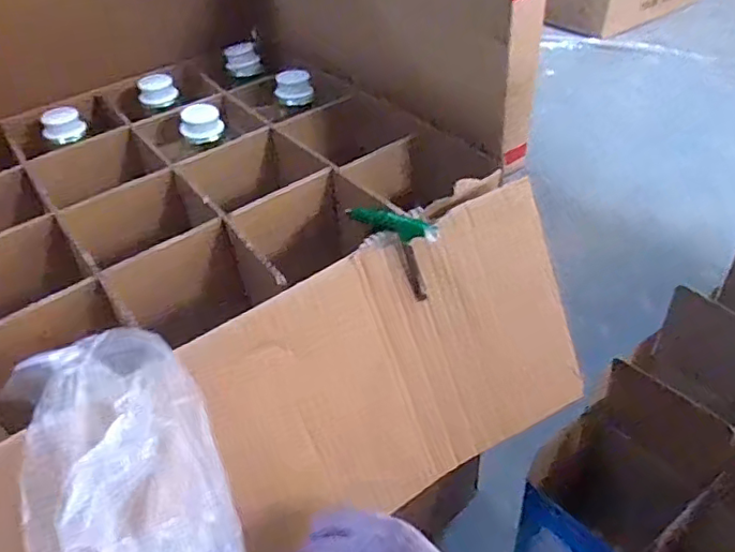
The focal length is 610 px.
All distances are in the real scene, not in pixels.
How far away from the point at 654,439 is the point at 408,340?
39.2 cm

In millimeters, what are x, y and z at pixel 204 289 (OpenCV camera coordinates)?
(-145, 12, 545)

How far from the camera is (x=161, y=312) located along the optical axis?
1.709ft

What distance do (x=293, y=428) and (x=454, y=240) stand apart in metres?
0.199

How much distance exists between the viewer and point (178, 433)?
0.353 m

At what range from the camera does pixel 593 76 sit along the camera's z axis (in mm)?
1900

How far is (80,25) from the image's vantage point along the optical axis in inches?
29.38

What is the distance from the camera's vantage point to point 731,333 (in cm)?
70.1

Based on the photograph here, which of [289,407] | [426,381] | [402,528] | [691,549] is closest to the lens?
[402,528]

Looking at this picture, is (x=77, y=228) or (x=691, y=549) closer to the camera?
(x=77, y=228)

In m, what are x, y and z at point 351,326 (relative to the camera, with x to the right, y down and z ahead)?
(-0.012, 0.040, 0.485)

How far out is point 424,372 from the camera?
521 millimetres

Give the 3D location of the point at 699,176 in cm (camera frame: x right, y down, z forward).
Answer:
(82.2, -24.7, 150.9)

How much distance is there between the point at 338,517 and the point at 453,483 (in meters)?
0.521

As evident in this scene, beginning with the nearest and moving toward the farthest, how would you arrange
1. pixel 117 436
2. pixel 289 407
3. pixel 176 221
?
pixel 117 436
pixel 289 407
pixel 176 221

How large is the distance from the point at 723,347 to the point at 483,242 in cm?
39.7

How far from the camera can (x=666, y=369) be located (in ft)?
2.550

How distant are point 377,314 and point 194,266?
168mm

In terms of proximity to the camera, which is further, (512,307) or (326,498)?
(512,307)

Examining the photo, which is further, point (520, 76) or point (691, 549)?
point (520, 76)

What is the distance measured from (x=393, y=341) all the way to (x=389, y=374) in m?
0.028

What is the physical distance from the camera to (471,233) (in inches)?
20.09

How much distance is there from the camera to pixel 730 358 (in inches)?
28.21
